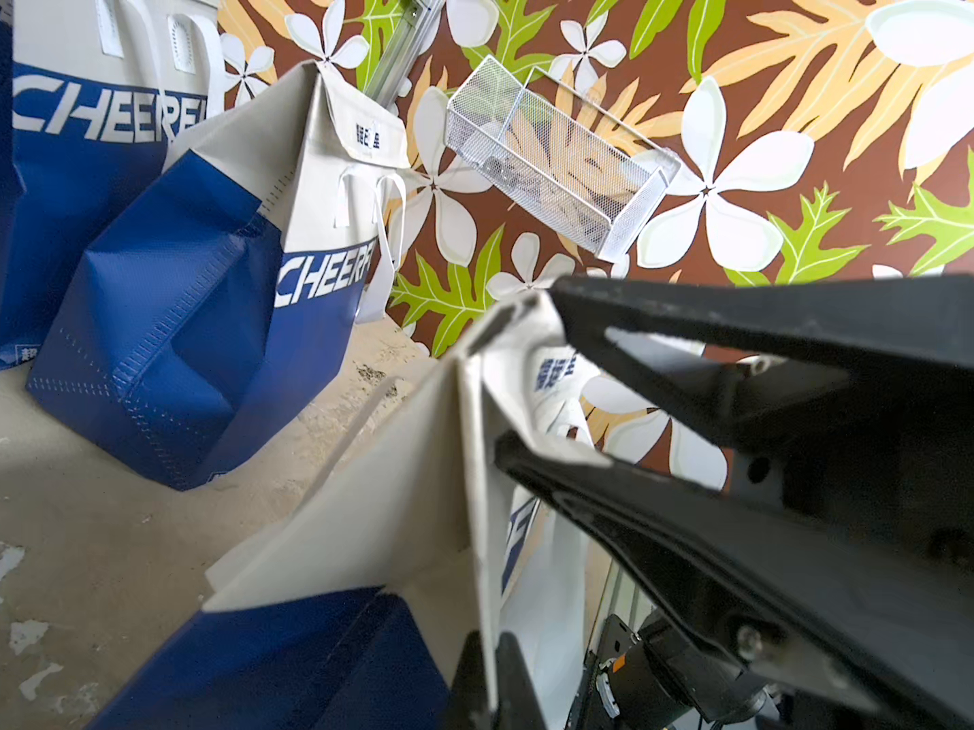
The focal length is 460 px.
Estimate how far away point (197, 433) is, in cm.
29.1
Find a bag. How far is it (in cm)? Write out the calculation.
Position in the image: (198, 338)
Opposite edges: (102, 447), (379, 106)
Span in pixels = sqrt((379 - 102)^2 + (447 - 106)^2) = 439 px
Physical span ≈ 27.9 cm
Depth = focal length * physical span / span in pixels = 460 * 27.9 / 439 = 29.2 cm
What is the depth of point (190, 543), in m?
0.296
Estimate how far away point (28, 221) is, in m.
0.260
